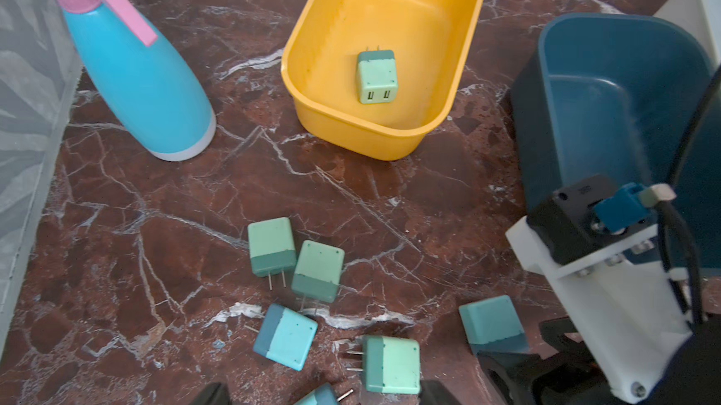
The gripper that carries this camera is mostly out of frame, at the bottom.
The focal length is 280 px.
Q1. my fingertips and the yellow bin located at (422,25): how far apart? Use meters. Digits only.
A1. 0.413

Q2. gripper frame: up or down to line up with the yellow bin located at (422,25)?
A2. up

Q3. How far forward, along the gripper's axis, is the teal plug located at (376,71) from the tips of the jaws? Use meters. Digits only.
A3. 0.282

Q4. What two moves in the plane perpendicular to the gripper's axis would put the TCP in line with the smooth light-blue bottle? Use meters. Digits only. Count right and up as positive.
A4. [-0.143, +0.091]

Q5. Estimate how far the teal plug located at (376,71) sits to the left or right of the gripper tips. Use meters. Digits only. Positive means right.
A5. +0.057

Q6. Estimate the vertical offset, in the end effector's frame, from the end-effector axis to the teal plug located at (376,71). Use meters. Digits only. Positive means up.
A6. +0.103

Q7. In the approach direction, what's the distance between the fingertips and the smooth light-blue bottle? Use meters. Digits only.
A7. 0.192

